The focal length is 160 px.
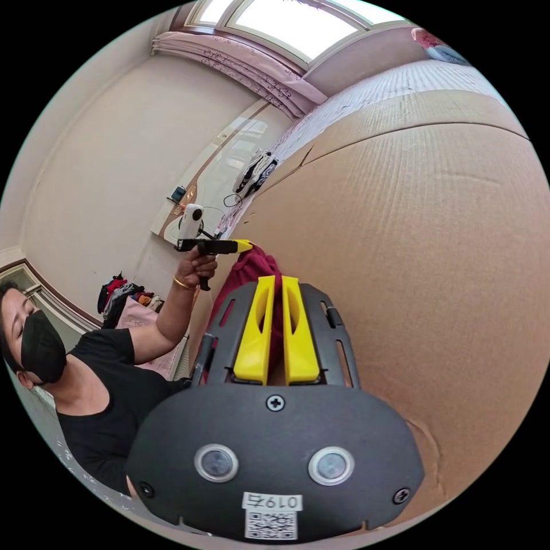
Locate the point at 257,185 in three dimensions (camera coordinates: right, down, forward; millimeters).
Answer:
(-162, -885, 1360)

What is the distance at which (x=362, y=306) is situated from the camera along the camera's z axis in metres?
0.179

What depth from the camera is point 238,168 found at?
1.867 metres

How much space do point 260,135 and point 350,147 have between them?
7.988ft

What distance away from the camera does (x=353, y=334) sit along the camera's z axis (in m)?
0.172

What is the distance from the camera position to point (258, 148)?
1.916m

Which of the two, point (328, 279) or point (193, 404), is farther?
point (328, 279)

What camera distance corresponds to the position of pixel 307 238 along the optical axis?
1.123ft

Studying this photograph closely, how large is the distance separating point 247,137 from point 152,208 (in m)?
1.746

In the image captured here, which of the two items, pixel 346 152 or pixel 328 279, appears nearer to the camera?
pixel 328 279

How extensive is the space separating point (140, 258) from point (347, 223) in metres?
2.541

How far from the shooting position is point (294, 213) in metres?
0.461

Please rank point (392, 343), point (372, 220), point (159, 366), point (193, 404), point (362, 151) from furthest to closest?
1. point (159, 366)
2. point (362, 151)
3. point (372, 220)
4. point (392, 343)
5. point (193, 404)

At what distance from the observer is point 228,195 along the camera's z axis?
1862 millimetres

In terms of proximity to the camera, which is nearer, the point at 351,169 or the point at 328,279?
the point at 328,279

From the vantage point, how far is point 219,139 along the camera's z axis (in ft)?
5.698

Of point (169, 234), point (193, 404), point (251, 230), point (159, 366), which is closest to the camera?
point (193, 404)

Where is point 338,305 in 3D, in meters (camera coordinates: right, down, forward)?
(0.090, 0.036, 0.209)

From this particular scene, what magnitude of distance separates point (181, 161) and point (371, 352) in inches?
107.24

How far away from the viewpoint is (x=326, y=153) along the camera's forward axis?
1.582 ft

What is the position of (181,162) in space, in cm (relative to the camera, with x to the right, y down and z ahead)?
(-131.4, -164.3, 167.3)

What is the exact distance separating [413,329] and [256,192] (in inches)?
56.55

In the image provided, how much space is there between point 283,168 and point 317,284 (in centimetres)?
99.0
